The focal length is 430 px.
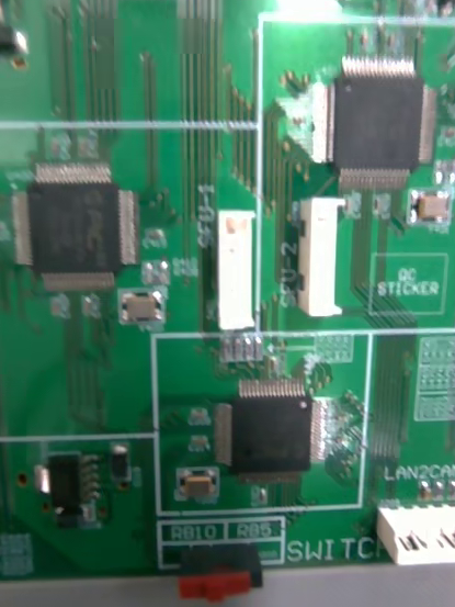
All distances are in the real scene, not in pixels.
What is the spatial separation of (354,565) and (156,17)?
72mm

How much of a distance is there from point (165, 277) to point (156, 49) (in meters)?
0.024

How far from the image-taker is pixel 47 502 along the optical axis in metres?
0.053

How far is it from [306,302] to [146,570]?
41mm

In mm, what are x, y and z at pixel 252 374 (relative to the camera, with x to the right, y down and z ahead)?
(3, 9, 52)

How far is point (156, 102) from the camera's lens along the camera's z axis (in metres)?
0.046

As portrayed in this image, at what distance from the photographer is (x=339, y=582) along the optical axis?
5.9cm

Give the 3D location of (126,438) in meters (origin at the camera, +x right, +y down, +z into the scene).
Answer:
(-0.012, 0.017, 0.052)

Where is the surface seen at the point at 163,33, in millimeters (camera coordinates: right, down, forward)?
(-7, -29, 45)

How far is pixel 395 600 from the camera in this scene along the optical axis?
6.0cm

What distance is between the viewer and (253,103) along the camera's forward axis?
47 mm

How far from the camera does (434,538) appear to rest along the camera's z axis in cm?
5.5

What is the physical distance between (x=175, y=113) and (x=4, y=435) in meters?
0.043

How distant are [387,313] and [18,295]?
0.143ft

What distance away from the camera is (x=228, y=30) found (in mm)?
46

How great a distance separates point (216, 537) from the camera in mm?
56

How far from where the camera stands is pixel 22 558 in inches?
2.13

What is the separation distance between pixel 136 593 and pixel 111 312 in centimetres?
3.8
